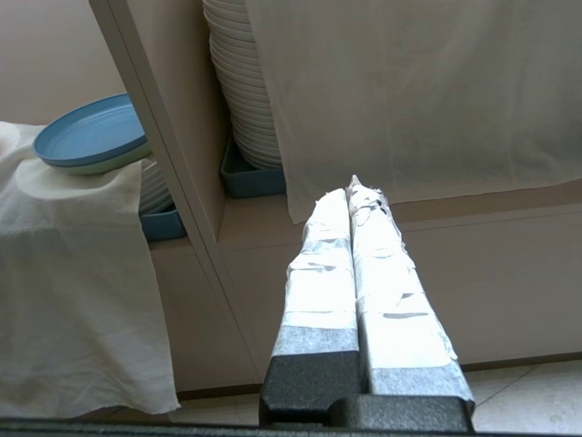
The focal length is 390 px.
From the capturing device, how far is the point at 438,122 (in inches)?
18.28

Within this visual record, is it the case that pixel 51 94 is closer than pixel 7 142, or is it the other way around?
pixel 7 142

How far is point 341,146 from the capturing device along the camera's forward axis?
481mm

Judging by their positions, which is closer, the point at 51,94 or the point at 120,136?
the point at 120,136

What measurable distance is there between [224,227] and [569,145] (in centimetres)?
44.4

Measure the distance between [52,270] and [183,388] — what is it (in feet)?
1.058

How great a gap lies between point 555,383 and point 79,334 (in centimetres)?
75.9

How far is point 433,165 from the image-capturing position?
487mm

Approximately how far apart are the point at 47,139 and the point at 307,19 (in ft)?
1.294

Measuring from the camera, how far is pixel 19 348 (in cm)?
53.4

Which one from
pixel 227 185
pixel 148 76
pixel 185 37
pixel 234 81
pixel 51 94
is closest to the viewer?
pixel 148 76

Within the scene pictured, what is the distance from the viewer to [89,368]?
1.792 ft

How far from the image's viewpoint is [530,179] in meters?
0.469

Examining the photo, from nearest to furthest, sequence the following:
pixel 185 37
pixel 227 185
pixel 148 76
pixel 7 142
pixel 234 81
pixel 148 76, pixel 185 37, pixel 234 81, pixel 227 185, pixel 7 142

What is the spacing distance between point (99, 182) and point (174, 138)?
0.509 ft

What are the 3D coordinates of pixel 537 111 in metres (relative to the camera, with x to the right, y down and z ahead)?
(0.292, -0.127, 0.443)

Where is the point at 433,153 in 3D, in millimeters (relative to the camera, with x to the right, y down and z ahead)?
(180, -83, 483)

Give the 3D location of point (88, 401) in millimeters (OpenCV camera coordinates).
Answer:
(-282, 256, 564)

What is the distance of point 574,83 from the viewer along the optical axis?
42.9 cm

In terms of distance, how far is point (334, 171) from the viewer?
0.497 m

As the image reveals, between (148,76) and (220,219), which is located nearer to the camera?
(148,76)

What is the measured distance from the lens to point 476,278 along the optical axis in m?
0.514

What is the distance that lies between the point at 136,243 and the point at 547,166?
0.517 meters
